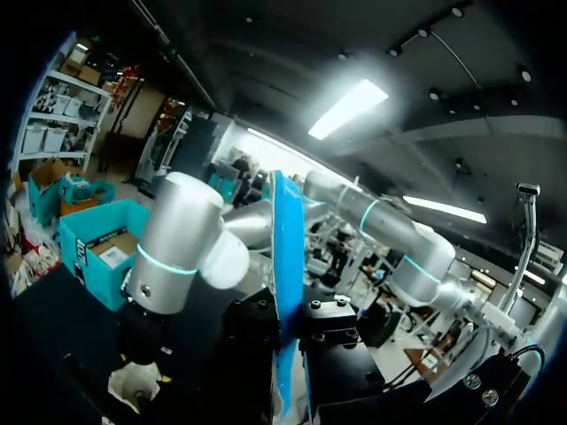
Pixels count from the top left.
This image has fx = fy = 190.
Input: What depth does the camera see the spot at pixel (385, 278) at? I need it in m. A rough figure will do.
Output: Estimated at 2.0 metres.
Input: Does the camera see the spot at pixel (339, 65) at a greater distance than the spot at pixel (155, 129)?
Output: no
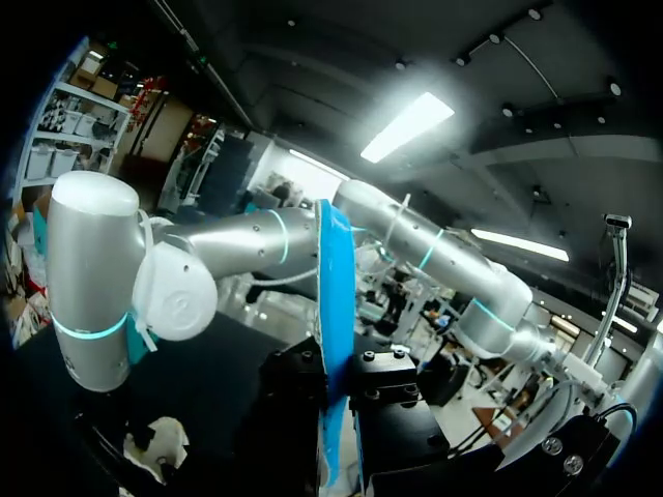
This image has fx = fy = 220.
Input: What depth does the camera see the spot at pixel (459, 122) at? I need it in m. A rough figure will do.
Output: Estimated at 2.0 metres.
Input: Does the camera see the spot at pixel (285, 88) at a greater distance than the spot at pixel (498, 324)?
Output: yes
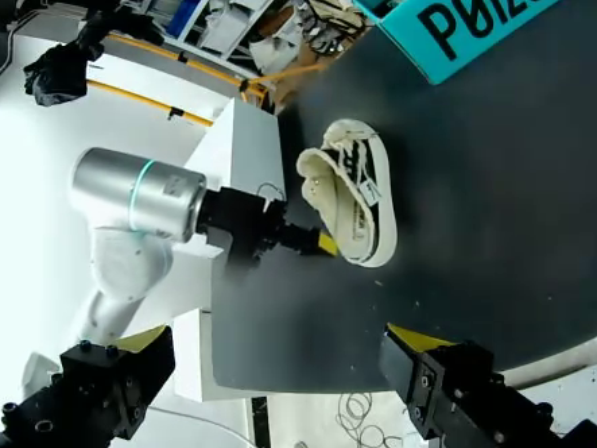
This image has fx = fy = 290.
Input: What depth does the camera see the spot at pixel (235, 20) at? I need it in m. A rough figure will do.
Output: Estimated at 1.8 metres.
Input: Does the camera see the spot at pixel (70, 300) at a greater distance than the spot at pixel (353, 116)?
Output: yes
